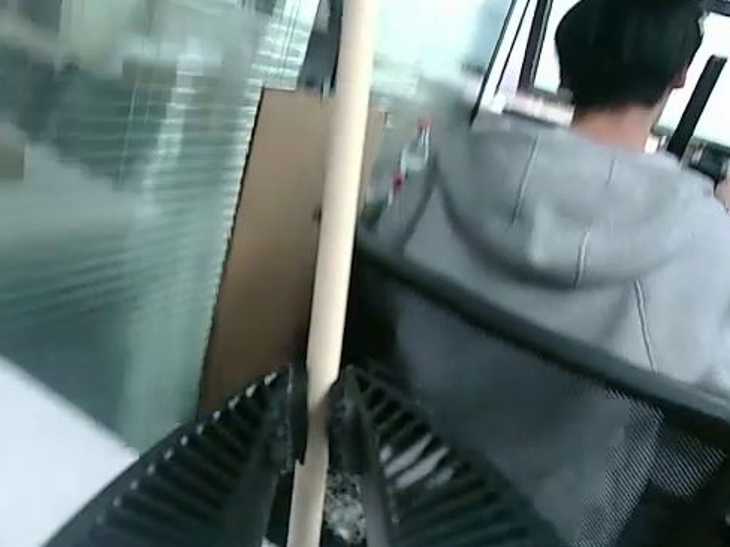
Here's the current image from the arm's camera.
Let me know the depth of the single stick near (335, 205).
5.4 in.
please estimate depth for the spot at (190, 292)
44.4 in.
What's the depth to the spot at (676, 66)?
34.7 in.
